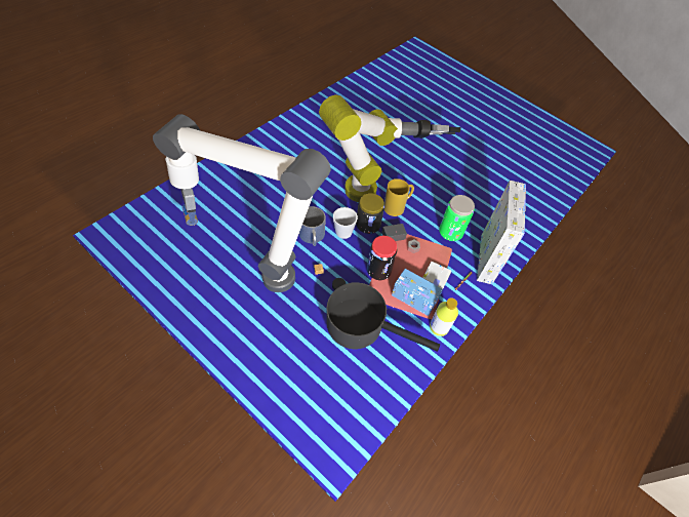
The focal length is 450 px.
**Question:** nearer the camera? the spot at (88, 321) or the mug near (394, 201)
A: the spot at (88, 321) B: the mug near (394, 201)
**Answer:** B: the mug near (394, 201)

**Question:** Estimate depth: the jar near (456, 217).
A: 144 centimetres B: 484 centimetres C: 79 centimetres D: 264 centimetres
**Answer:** A: 144 centimetres

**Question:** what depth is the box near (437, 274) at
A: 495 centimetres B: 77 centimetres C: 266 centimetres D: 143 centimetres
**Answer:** D: 143 centimetres

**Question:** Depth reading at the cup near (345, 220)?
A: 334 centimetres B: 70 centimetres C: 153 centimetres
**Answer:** C: 153 centimetres

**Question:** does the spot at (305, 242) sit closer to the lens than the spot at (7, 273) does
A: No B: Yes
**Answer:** B: Yes

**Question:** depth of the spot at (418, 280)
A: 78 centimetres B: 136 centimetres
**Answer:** B: 136 centimetres

